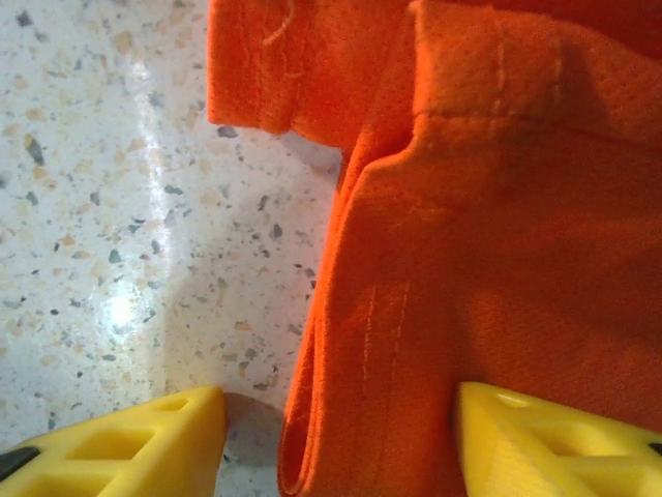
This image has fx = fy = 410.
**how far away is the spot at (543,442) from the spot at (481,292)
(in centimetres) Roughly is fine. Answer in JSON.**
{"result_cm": 3}

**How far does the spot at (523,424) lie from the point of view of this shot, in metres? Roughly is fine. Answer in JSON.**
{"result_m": 0.07}

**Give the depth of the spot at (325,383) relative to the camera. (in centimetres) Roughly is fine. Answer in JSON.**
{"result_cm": 8}

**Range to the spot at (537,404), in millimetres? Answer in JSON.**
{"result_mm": 76}

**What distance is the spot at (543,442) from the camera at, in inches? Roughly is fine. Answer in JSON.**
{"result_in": 3}

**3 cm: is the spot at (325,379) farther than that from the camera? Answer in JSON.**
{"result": true}

